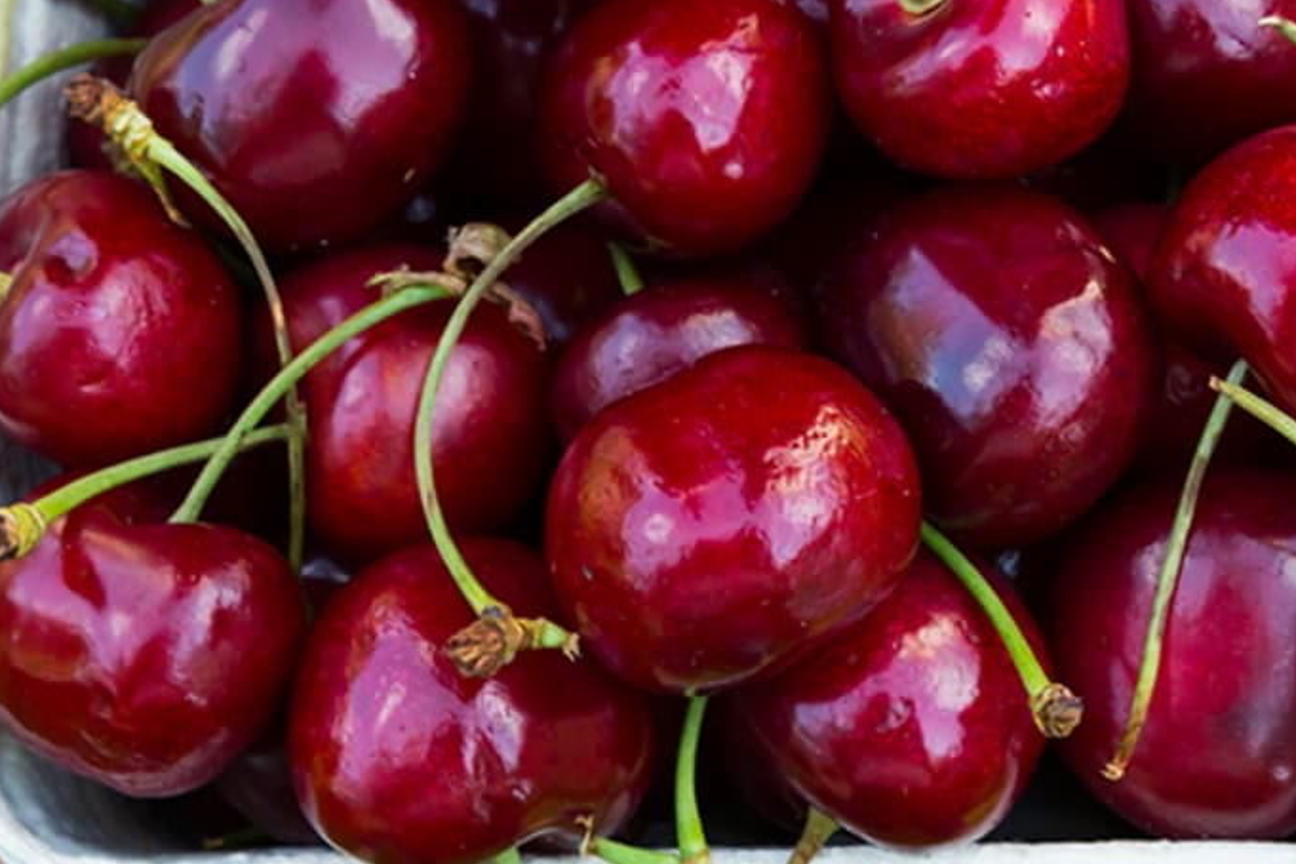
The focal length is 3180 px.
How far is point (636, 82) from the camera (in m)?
0.236
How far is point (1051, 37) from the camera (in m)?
0.236
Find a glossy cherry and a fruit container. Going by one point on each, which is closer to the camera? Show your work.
Glossy cherry: pixel (727, 520), depth ≈ 22.4 cm
Fruit container: pixel (1045, 834), depth ≈ 26.1 cm
Comparison: 22.4 < 26.1
Closer: glossy cherry
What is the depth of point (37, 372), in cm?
23.9
